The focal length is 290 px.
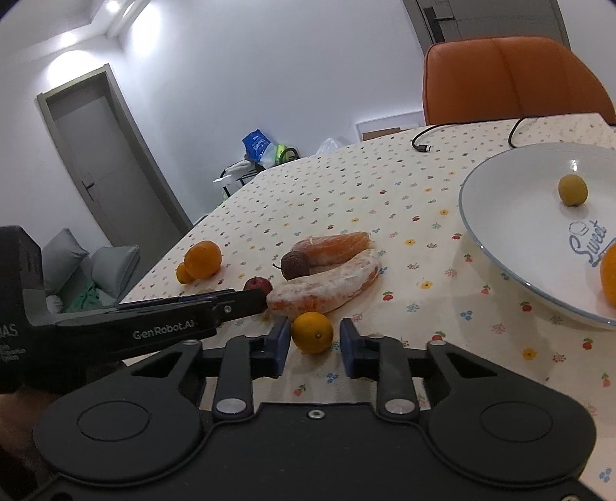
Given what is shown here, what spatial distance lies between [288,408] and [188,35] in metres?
2.429

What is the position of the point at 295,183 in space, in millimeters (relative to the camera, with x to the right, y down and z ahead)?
(-34, -111, 442)

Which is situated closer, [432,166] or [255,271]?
[255,271]

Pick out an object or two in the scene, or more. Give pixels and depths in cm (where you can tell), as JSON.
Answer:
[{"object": "small orange", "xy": [312, 332], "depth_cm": 15.8}, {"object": "white plate", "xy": [474, 231], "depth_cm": 14.2}, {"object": "yellow-green fruit", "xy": [573, 190]}]

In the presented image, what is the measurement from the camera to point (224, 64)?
163.7cm

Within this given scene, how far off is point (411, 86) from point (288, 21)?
0.842 metres

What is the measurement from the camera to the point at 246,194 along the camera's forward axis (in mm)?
504

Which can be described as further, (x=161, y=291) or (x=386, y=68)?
(x=386, y=68)

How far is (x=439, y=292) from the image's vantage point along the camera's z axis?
167 mm

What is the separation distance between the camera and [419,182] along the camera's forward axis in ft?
0.954

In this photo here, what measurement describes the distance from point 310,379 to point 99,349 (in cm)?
11.3

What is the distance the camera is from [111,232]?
2.055 metres

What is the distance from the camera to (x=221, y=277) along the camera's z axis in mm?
292

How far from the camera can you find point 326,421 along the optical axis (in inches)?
2.09

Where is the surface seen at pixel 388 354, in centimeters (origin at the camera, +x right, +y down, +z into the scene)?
(2.3, 3.2, 8.6)

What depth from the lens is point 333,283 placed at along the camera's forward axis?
189mm

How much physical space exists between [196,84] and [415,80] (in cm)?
160.9

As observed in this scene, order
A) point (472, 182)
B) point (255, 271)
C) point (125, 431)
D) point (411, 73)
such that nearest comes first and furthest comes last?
point (125, 431) → point (472, 182) → point (255, 271) → point (411, 73)
